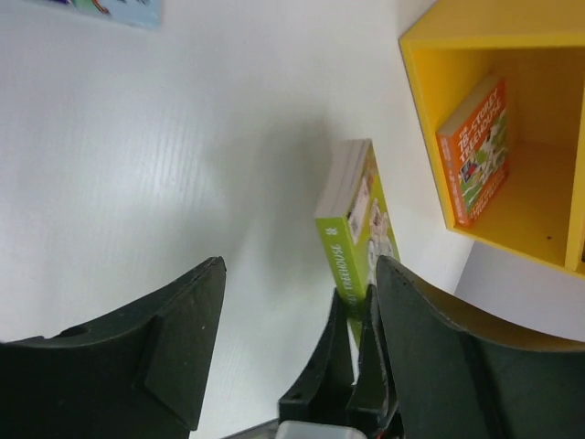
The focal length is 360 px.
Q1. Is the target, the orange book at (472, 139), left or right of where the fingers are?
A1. Right.

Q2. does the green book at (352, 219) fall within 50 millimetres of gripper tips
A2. No.

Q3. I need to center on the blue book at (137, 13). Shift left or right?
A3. Left.

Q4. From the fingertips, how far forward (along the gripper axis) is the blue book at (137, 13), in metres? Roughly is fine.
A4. Approximately 0.16 metres.

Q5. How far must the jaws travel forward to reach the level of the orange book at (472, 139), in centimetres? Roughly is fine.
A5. Approximately 32 centimetres.

